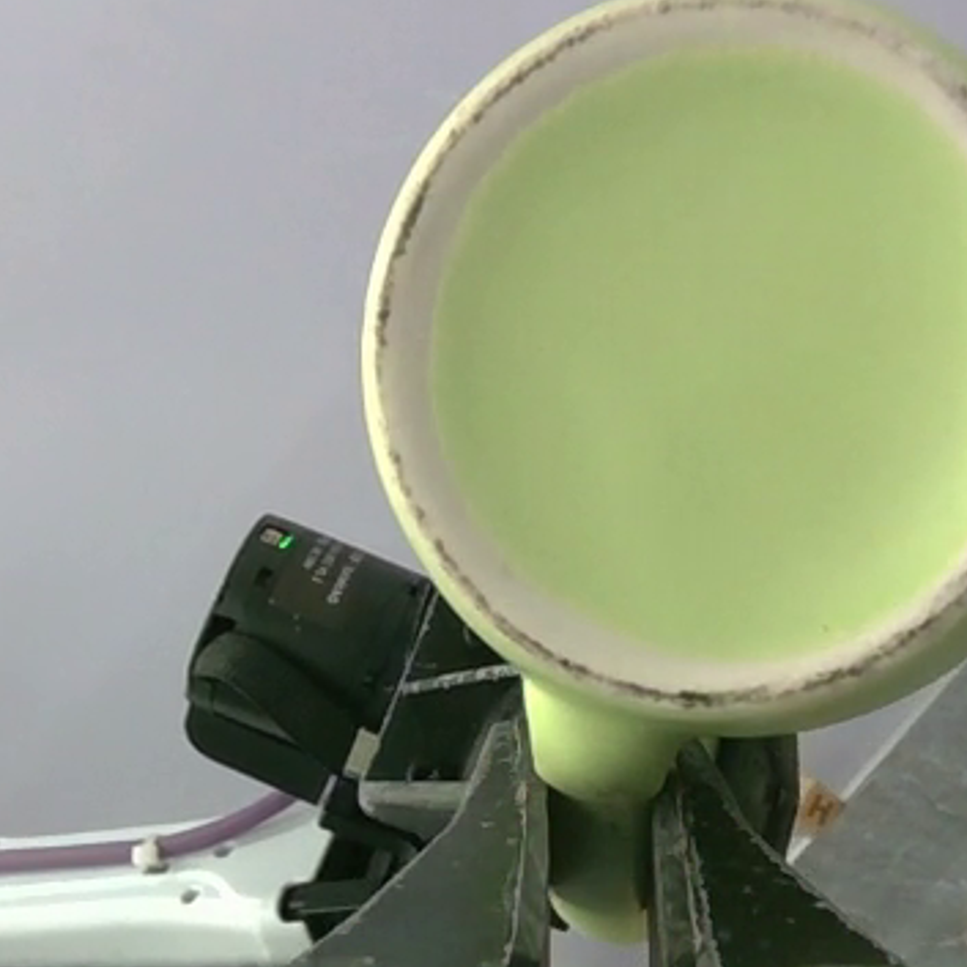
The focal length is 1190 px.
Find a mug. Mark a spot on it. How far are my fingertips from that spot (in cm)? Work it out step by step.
Where the fingertips would meet: pixel (611, 751), depth ≈ 15.0 cm
Mug: pixel (738, 332), depth ≈ 9.2 cm
Ahead = object depth - fingertip depth = 9.2 - 15.0 = -5.8 cm
Right of the fingertips ≈ 1.0 cm
Down from the fingertips ≈ -3.9 cm
Total distance = √(ahead² + right² + down²) = √((-5.8)² + 1.0² + (-3.9)²) = 7.1 cm
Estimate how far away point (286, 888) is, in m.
0.36
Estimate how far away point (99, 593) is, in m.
0.70
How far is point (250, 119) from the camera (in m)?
0.66
